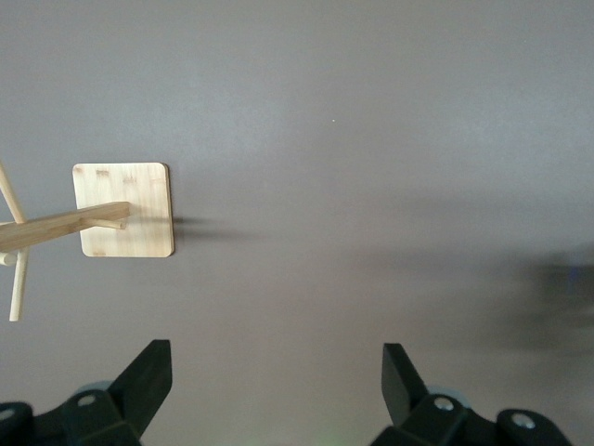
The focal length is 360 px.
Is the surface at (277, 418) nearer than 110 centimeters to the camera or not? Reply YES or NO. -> YES
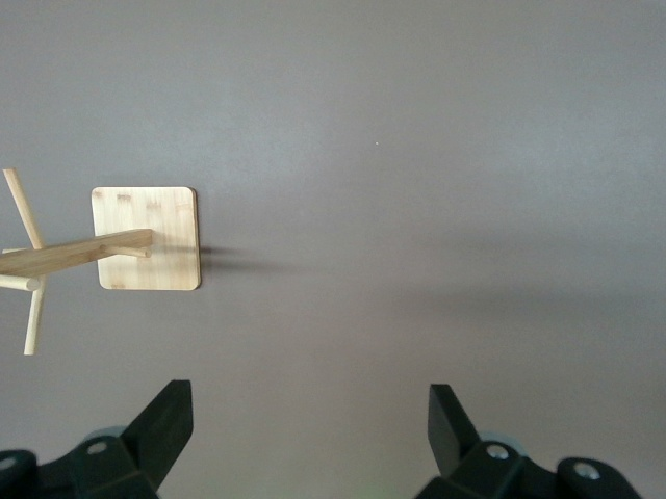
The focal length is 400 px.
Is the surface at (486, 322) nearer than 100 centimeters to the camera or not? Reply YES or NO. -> YES
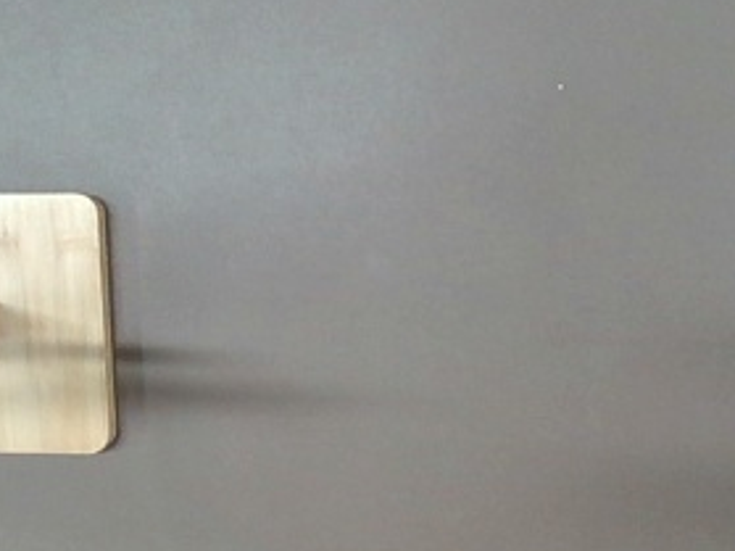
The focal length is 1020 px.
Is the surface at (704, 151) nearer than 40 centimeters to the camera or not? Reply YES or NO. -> NO
